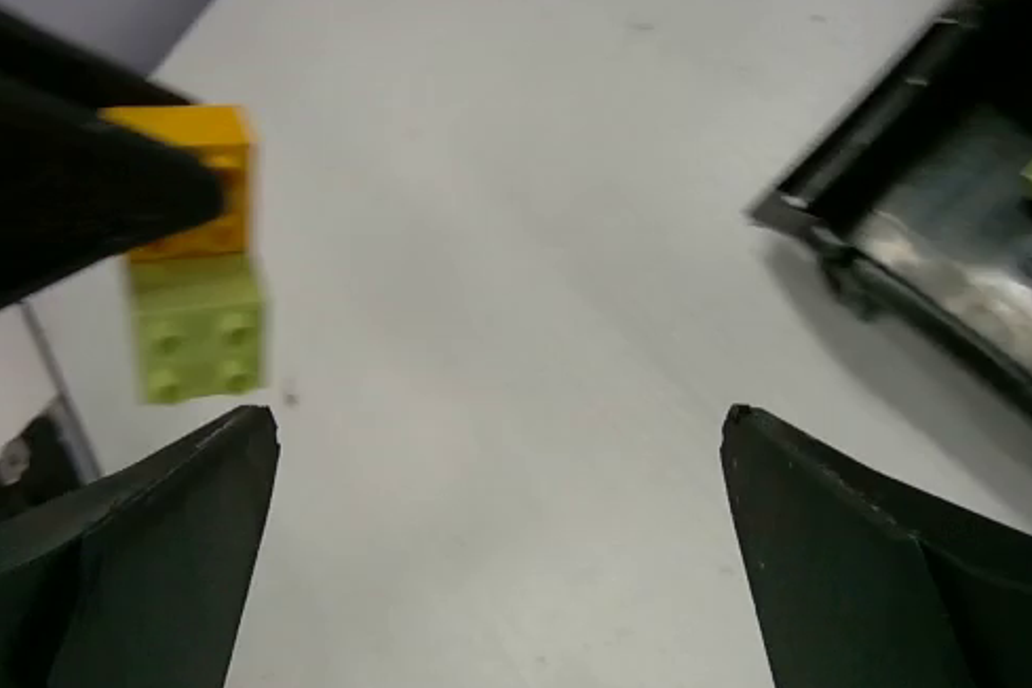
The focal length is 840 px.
Someone facing the camera is told to glance toward the black tray @ column 921, row 226. With 12 o'clock straight ahead, should they glance nearer 9 o'clock or 3 o'clock?
9 o'clock
Measured horizontally, which side edge of the photo is a shorter distance from the green brick @ column 195, row 304: right or left?
left
